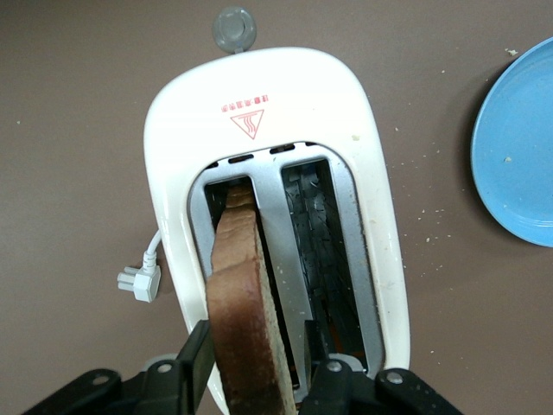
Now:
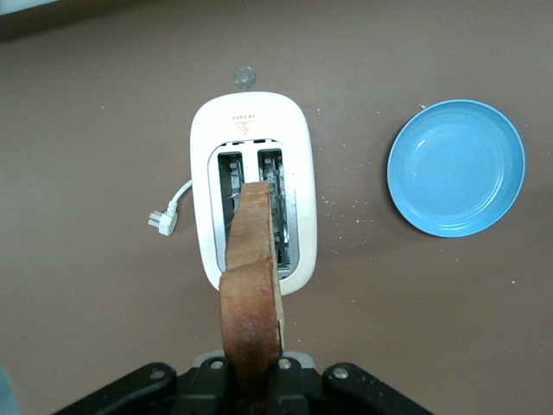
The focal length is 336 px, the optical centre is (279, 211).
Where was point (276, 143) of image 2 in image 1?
[317, 147]
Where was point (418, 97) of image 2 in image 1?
[502, 39]
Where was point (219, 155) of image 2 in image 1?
[208, 185]
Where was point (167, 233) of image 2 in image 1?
[148, 298]
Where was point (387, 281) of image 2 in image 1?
[479, 318]
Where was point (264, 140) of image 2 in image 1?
[292, 145]
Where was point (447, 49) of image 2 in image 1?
out of view
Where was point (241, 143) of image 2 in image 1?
[247, 157]
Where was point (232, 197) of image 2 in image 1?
hidden
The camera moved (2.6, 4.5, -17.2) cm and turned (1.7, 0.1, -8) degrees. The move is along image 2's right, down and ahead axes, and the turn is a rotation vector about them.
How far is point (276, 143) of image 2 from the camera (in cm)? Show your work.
Match in image 1: (317, 147)
Lens distortion: small
Corrected for the turn = (317, 147) rotated by (-1.7, -0.1, 8) degrees = (324, 163)
Parallax in x = 324 - 276 = 48 px
Pixels from centre = 324 - 279 = 45 px
Depth = (focal length × move right - pixels from centre × move ahead) / parallax = (336 × 2.6 - 45 × (-17.2)) / 48 = (873.6 - (-774)) / 48 = 1647.6 / 48 = 34.3 cm
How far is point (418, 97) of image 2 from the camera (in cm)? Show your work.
Match in image 1: (502, 39)
Lens distortion: small
Corrected for the turn = (502, 39) rotated by (-1.7, -0.1, 8) degrees = (519, 84)
Parallax in x = 519 - 418 = 101 px
Pixels from centre = 519 - 279 = 240 px
Depth = (focal length × move right - pixels from centre × move ahead) / parallax = (336 × 2.6 - 240 × (-17.2)) / 101 = (873.6 - (-4128)) / 101 = 5001.6 / 101 = 49.5 cm
